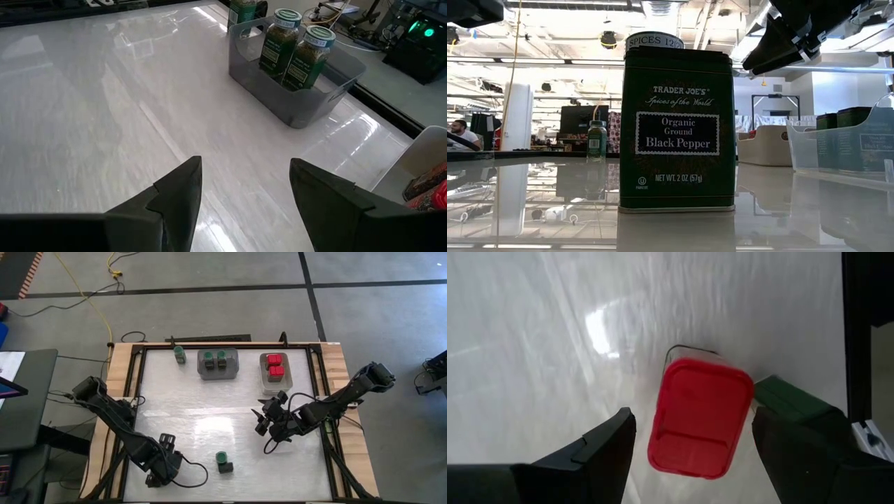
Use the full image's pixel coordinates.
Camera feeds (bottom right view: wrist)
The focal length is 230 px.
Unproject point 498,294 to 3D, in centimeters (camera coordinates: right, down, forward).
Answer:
(-14.1, -7.0, 18.1)

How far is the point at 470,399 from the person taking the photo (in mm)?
196

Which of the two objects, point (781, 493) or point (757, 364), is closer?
point (781, 493)

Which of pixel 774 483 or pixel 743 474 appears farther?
pixel 743 474

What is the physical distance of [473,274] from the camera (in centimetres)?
17.7

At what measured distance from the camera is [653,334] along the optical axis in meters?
0.20

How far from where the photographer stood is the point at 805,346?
8.46 inches

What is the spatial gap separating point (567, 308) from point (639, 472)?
0.542ft

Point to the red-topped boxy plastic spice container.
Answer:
(700, 418)

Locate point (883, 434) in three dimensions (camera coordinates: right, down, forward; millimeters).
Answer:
(233, 60, 248)

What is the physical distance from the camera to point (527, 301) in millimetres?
184

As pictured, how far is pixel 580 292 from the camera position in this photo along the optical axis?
0.19 meters

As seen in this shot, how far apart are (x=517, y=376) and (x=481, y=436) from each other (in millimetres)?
67

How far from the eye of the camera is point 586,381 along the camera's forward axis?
0.20 m

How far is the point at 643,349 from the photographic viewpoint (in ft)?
0.66

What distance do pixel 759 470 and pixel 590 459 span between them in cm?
22.1
